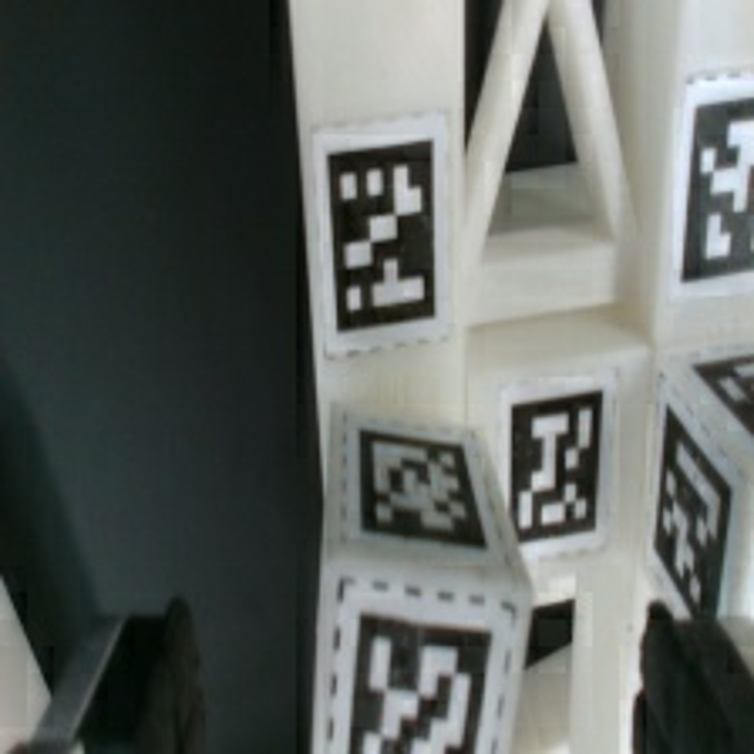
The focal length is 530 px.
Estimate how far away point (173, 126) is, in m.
0.191
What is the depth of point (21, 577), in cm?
22.9
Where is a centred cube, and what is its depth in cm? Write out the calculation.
Pixel: (425, 590)
Edges: (321, 581), (529, 593)
Apparent size = sqrt((529 - 321)^2 + (593 - 581)^2) = 208 px
True size: about 3.2 cm
Distance from the camera = focal length * true size / apparent size = 530 * 3.2 / 208 = 8.2 cm
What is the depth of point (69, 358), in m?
0.208
